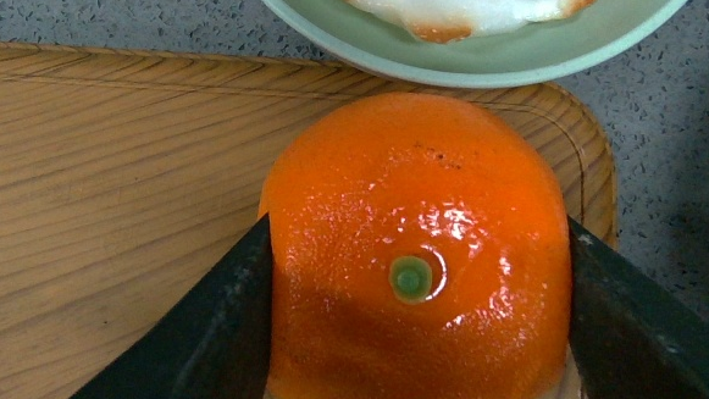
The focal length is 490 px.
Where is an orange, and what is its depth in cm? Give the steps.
Position in the image: (421, 242)
Endpoints: (275, 260), (569, 260)
Apparent size = 569 - 275 = 294 px
Physical size: about 5.2 cm
Depth = focal length * physical size / apparent size = 490 * 5.2 / 294 = 8.7 cm
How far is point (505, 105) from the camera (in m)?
0.149
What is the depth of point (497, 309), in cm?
7.9
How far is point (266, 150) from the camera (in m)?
0.145
